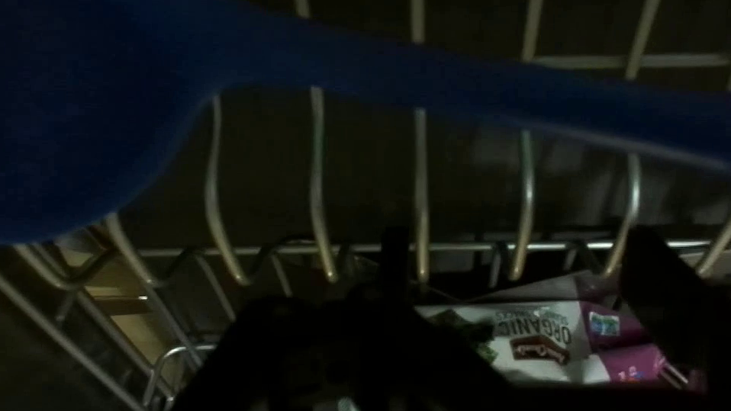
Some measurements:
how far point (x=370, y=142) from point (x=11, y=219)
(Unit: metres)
0.107
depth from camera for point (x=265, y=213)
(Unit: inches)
8.8
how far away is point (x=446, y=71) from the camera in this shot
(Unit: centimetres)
12.1
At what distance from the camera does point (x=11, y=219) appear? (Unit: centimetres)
14.5
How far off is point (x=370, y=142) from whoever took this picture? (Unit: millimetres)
199
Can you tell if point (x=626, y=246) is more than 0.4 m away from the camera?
Nope.
